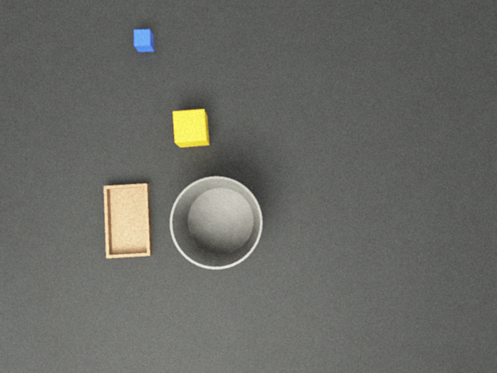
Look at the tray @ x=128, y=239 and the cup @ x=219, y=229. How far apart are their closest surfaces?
4 centimetres

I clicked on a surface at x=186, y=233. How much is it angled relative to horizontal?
84 deg

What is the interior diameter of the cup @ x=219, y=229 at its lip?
10 centimetres

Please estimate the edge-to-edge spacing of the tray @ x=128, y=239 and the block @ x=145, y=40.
18 centimetres

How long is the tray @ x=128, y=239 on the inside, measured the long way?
8 centimetres

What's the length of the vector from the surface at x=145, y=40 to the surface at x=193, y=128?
13 centimetres

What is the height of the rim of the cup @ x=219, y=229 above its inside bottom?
7 centimetres

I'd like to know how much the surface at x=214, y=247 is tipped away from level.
0 deg

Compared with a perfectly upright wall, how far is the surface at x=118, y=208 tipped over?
90 deg

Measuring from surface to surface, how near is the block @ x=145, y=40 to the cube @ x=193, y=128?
10 centimetres

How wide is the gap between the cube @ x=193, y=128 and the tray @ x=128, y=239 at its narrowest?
6 centimetres

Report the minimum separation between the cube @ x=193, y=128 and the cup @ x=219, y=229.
5 centimetres

